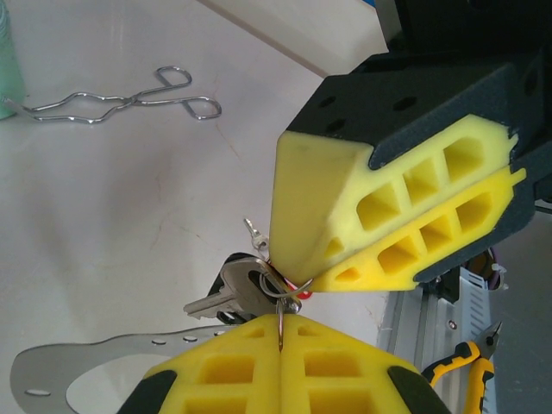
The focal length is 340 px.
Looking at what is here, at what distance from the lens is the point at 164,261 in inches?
11.14

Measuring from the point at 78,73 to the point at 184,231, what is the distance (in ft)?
0.786

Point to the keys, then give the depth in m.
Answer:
(235, 292), 0.111 m

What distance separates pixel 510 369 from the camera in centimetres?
35.2

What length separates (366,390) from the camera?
5.9 cm

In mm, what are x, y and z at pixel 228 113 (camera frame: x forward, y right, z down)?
(447, -63, -123)

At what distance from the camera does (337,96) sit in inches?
3.88

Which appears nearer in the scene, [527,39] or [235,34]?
[527,39]

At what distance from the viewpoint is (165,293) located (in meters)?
0.266

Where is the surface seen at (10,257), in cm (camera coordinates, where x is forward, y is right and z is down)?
(24.1, -19.1, 3.6)

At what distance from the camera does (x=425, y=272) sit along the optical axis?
9.5 centimetres

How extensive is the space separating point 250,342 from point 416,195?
5.3 cm

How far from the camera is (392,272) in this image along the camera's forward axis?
0.304 feet

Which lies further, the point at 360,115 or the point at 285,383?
the point at 360,115

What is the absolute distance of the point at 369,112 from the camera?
0.083m

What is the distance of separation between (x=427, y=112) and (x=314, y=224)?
0.113 feet

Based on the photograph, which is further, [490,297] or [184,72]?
[184,72]

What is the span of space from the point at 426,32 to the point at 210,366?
0.358 ft
